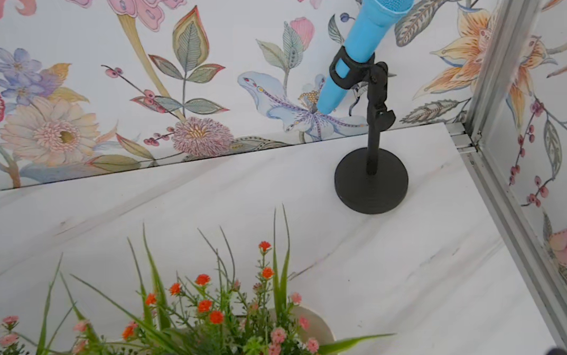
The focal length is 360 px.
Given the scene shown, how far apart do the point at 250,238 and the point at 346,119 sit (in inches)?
9.20

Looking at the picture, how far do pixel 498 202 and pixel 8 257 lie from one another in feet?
2.261

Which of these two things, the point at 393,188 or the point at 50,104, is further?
the point at 50,104

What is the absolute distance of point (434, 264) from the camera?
43.1cm

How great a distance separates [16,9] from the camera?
0.452 m

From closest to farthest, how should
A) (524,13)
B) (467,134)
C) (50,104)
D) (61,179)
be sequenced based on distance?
(524,13) → (50,104) → (467,134) → (61,179)

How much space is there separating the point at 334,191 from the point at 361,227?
0.234ft

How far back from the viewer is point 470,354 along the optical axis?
0.362m

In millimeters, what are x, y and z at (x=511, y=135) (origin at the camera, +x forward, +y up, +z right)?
(508, 64, 365)

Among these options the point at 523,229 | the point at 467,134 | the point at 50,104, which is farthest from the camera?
the point at 467,134

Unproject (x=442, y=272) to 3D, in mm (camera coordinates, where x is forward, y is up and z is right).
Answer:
(422, -114, 204)

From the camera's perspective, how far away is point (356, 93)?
542 millimetres

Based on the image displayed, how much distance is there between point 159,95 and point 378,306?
0.390 metres

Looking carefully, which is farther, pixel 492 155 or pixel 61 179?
pixel 61 179

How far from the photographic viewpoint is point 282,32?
0.469 metres

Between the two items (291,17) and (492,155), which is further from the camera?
(492,155)

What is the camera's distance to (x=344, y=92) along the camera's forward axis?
0.441 m

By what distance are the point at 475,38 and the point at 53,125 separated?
609mm

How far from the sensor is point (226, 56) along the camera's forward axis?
0.492 meters

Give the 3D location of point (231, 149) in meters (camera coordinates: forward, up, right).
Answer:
(0.610, 0.043, -0.078)

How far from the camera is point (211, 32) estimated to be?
0.468m

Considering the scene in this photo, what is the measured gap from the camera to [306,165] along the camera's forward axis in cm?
56.6

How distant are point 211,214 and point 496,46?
47.4 cm
